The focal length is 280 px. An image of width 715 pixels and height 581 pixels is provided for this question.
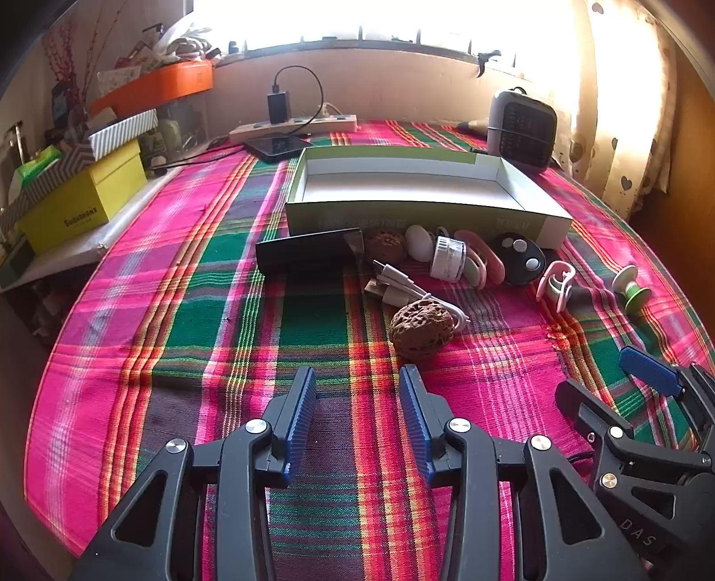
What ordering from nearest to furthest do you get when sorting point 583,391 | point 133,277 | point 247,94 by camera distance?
point 583,391 < point 133,277 < point 247,94

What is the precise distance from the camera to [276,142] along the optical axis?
37.7cm

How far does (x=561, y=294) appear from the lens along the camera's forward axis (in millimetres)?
141

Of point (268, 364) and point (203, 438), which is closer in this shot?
point (203, 438)

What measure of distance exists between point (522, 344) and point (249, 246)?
0.667 feet

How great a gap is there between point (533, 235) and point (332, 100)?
1.921ft

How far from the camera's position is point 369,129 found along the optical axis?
0.479 meters

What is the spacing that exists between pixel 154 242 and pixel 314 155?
19.3 centimetres

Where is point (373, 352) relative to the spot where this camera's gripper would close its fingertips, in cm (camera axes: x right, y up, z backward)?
(0.9, 1.0, -0.8)

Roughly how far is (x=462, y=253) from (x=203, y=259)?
18.7 centimetres

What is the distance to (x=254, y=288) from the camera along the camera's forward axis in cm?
16.9

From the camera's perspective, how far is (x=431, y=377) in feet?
0.421

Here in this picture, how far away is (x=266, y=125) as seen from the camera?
0.437m

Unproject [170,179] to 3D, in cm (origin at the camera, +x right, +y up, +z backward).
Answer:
(-29.8, 19.8, -33.2)

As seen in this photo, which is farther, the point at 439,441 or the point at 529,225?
the point at 529,225

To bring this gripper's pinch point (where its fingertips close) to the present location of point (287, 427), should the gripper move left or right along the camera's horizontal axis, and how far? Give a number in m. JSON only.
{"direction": "left", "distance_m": 0.021}

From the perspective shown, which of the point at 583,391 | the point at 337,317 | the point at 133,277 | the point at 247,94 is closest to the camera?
the point at 583,391

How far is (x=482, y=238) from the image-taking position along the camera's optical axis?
194 millimetres

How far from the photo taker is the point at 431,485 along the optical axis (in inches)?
2.50

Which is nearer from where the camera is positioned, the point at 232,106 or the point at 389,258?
the point at 389,258

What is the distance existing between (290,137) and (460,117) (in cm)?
46.6

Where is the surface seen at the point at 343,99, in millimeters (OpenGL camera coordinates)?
(-32, 492, -529)

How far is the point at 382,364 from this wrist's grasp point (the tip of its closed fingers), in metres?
0.014

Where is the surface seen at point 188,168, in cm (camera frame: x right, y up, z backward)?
(-28.3, 22.7, -35.8)

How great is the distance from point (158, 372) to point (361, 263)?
0.480 feet

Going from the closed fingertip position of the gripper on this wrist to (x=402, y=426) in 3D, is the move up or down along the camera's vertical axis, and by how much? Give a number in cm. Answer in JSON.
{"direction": "down", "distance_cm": 1.9}

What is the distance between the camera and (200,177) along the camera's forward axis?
0.319m
